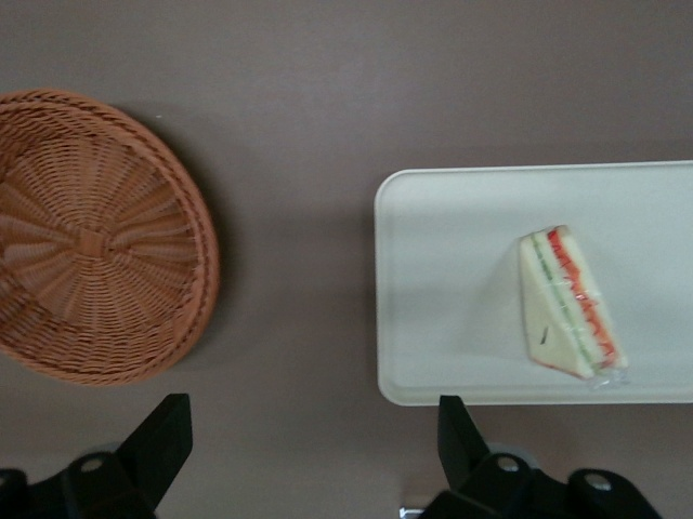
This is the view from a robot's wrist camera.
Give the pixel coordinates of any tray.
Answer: (454, 293)
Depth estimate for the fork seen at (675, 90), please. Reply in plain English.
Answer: I can't spot any fork.
